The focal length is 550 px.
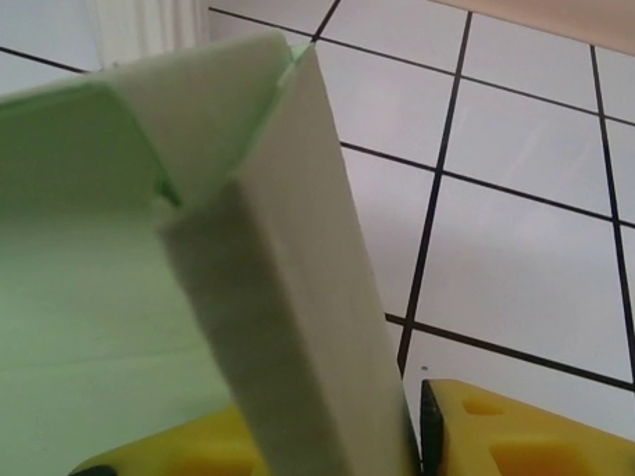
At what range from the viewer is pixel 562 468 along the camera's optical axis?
6.8 centimetres

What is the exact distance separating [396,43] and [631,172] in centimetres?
17.6

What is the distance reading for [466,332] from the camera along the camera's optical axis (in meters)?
0.23

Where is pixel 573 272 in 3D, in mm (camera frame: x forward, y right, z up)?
(258, 124, -17)

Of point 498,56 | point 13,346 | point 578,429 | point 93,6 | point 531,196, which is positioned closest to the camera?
point 578,429

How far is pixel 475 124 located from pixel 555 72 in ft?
0.33

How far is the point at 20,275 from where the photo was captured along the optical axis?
8.4cm

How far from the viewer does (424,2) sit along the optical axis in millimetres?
420

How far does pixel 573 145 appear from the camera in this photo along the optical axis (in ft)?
1.06

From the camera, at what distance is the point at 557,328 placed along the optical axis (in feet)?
0.78

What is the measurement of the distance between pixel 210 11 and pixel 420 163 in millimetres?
189

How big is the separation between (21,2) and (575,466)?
40.5 cm

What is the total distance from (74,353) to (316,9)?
0.35m

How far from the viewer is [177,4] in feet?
0.87

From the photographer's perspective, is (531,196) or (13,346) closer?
(13,346)

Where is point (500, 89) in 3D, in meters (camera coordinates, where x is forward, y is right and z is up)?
(0.353, 0.122, 0.099)

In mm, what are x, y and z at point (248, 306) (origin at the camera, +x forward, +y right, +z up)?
(47, -6, -6)

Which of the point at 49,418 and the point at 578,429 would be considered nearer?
the point at 578,429

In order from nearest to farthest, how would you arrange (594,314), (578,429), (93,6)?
(578,429), (594,314), (93,6)

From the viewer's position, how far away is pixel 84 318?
9.1 cm

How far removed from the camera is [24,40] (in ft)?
1.08

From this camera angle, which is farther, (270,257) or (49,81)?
(49,81)

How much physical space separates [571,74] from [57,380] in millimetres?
386
